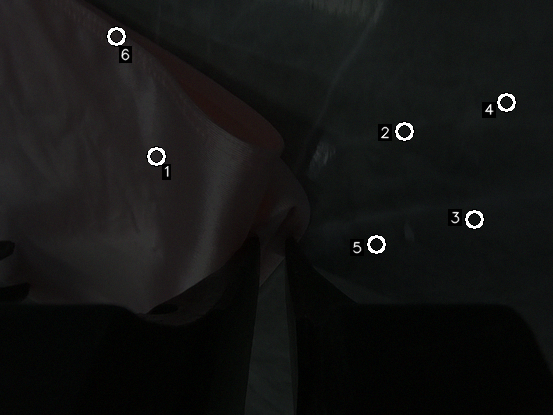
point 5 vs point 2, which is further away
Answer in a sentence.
I'd go with point 5.
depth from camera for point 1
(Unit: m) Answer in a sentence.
I'd say 0.160 m.
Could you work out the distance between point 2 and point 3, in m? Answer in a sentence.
My estimate is 0.038 m.
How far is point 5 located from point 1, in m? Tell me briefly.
Roughly 0.107 m in a straight line.
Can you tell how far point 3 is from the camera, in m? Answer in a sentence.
It's about 0.113 m away.
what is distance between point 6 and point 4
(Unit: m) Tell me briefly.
About 0.146 m, straight-line.
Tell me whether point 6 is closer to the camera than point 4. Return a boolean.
False
